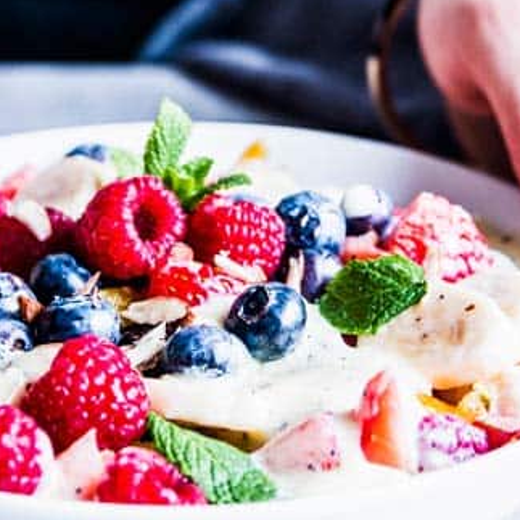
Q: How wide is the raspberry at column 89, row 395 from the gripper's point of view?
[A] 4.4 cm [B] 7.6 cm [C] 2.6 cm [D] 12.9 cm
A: [C]
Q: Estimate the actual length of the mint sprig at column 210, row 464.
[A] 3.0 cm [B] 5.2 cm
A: [A]
